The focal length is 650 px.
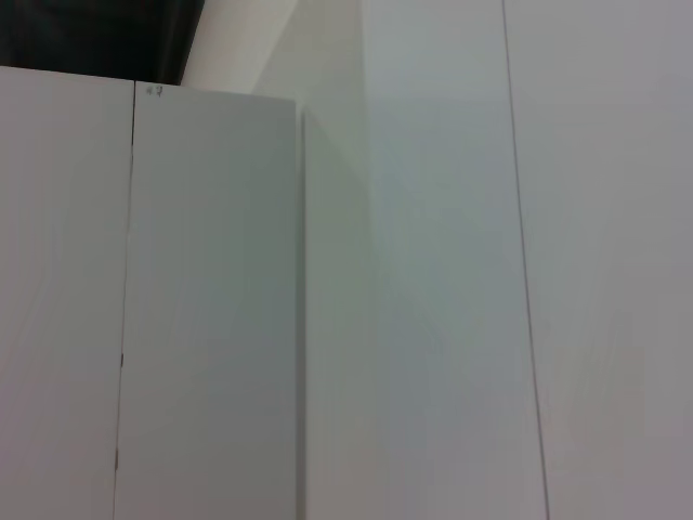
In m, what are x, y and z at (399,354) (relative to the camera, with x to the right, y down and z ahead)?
(0.064, 0.133, 0.937)

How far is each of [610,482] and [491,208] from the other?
1.028 feet

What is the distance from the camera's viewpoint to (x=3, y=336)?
1246mm

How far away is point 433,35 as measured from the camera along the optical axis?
89.1cm

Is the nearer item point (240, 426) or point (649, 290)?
point (649, 290)

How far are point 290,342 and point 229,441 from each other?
0.752ft

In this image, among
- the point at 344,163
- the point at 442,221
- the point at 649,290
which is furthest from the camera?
the point at 344,163

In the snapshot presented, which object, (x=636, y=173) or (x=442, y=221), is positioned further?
(x=442, y=221)

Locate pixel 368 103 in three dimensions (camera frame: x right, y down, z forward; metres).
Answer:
(0.024, -0.264, 1.091)

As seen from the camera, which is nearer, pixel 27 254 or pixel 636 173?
pixel 636 173

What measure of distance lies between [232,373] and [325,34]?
2.323 ft

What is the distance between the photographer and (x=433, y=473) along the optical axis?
0.83 m

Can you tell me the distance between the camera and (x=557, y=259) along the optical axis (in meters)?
0.64

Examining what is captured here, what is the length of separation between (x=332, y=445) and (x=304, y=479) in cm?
18.7

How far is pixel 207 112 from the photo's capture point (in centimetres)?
141.8

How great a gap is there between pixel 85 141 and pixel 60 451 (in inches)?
23.93

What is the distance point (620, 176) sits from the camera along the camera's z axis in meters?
0.57

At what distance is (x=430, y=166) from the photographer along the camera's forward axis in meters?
0.88

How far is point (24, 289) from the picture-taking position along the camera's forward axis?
1268 mm

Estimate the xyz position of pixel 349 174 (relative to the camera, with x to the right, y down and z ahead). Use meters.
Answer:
(-0.009, -0.154, 1.155)

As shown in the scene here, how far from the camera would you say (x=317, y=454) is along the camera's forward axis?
1.24 meters

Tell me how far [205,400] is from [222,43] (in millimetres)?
1531

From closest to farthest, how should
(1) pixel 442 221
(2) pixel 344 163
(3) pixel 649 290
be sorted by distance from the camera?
(3) pixel 649 290, (1) pixel 442 221, (2) pixel 344 163
